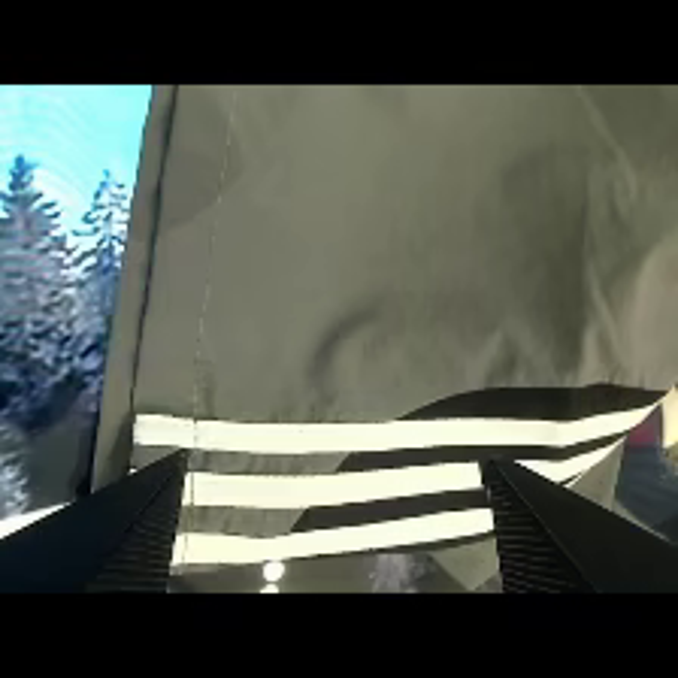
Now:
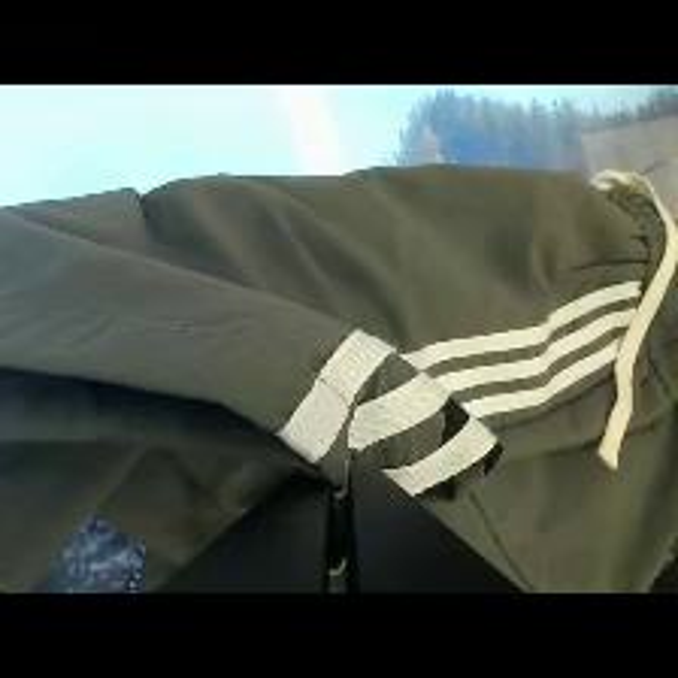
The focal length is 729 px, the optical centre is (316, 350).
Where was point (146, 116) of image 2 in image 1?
out of view
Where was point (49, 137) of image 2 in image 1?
out of view
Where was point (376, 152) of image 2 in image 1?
out of view
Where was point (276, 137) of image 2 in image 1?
out of view
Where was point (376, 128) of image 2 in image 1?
out of view
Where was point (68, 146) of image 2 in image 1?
out of view
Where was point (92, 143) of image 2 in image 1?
out of view
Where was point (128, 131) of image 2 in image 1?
out of view
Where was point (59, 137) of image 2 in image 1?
out of view
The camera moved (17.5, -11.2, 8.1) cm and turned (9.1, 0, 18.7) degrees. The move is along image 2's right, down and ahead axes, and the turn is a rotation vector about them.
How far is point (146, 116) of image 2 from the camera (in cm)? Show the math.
In image 1: out of view, so can't triangulate
Estimated depth: about 32.1 cm
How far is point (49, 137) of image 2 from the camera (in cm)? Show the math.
In image 1: out of view, so can't triangulate
Estimated depth: about 29.4 cm
